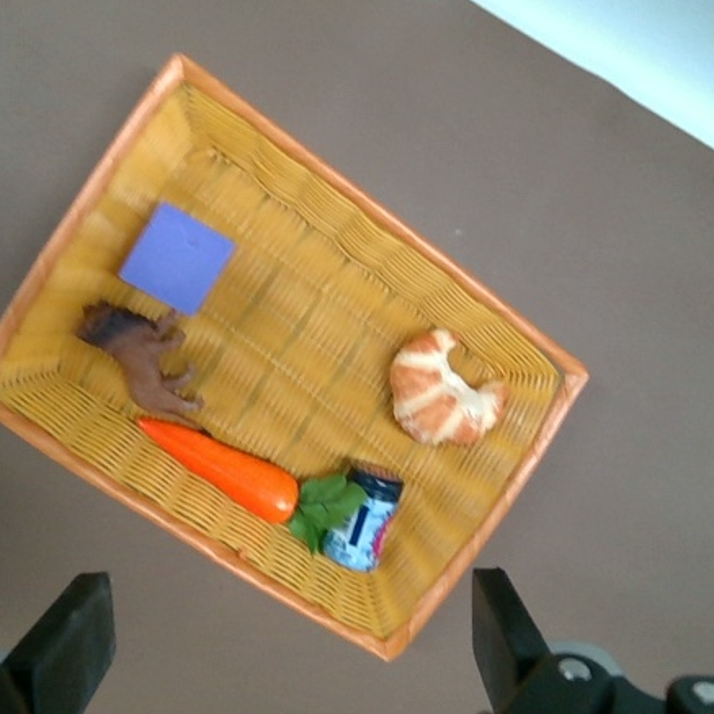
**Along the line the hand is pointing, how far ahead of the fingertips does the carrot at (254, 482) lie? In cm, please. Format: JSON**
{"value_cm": 33}

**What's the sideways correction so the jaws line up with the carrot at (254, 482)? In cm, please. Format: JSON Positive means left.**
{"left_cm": 5}

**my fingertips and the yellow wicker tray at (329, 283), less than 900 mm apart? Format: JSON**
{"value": true}

